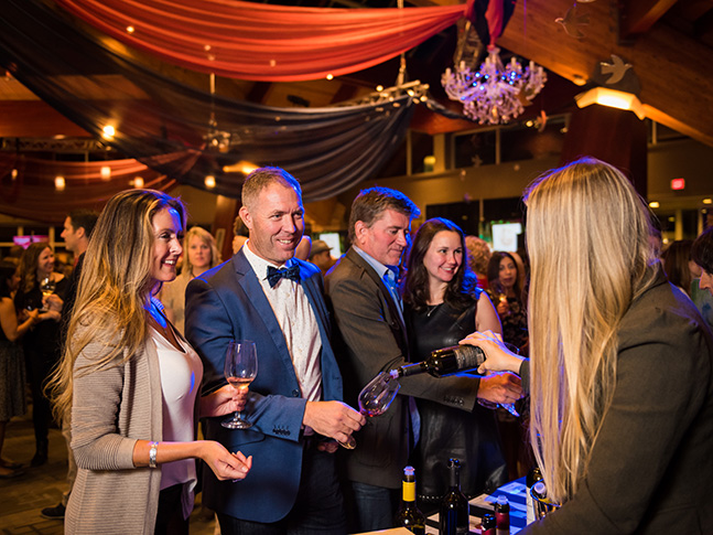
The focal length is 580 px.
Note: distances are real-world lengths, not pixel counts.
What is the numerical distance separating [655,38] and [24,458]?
6399 millimetres

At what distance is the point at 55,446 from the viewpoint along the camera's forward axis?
585cm

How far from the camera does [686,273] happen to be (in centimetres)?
383

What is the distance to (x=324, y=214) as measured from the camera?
627 inches

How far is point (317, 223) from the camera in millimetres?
15817

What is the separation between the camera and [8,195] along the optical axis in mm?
4809

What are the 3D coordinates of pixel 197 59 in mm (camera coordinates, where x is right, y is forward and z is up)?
(-788, 2922, 1035)

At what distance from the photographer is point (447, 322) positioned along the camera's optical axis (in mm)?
2579

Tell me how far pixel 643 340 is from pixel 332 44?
2657 millimetres

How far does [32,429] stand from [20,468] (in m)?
1.71

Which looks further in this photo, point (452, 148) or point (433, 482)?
point (452, 148)

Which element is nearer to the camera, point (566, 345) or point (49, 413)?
point (566, 345)

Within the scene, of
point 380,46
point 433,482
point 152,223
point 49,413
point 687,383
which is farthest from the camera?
point 49,413

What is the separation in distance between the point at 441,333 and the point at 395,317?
0.35m

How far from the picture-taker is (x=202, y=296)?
1957 mm

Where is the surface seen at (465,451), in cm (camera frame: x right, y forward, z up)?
(45, 239, -76)

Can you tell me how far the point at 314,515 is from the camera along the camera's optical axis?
2042 mm

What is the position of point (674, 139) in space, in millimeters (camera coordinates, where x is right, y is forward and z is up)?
(5702, 10279, 2288)

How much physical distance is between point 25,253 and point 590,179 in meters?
5.09

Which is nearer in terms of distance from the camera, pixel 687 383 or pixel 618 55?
pixel 687 383

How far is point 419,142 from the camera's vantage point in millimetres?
14617

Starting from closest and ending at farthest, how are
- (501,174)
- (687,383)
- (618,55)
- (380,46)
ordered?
(687,383)
(380,46)
(618,55)
(501,174)

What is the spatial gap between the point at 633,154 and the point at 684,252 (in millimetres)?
758
